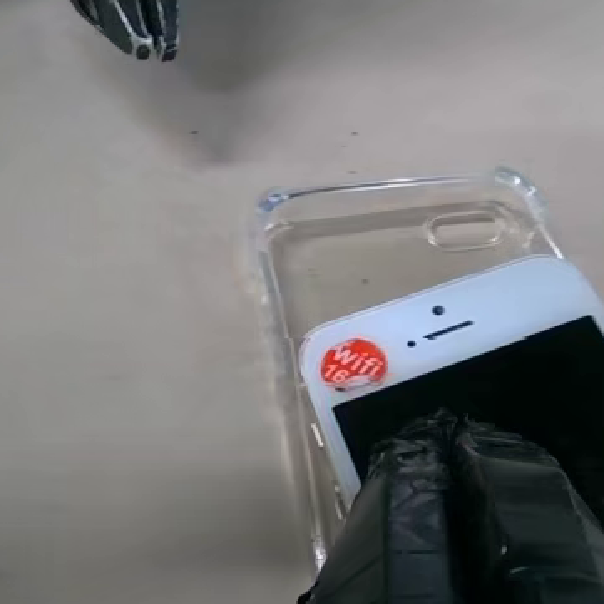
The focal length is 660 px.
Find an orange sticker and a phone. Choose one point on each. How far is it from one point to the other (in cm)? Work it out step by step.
Orange sticker: at (357, 362), depth ≈ 11.3 cm
Phone: at (512, 345), depth ≈ 12.0 cm
Difference across the image ≈ 2.8 cm
Depth difference = 12.0 − 11.3 = 0.7 cm
Total distance = √(difference across the image² + depth difference²) = √(2.8² + 0.7²) = 2.9 cm
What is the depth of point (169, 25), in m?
0.114
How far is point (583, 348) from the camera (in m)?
0.121
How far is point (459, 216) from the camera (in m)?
0.127
